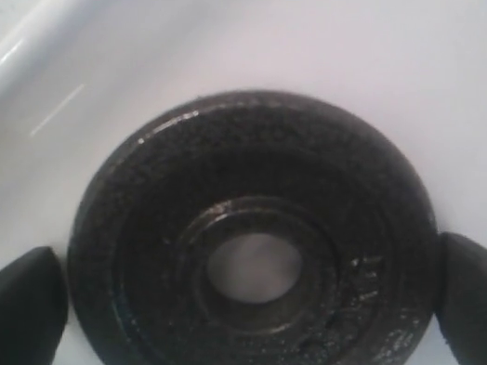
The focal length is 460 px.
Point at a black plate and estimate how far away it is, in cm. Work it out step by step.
Pixel: (251, 154)
Edge pixels: (68, 258), (439, 258)
Apparent size = 439 - 68 = 371 px
Physical size ≈ 8.7 cm
Distance from the camera = focal length * physical size / apparent size = 460 * 8.7 / 371 = 10.8 cm
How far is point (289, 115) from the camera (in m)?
0.10
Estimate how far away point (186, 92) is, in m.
0.11
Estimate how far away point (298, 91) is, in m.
0.11
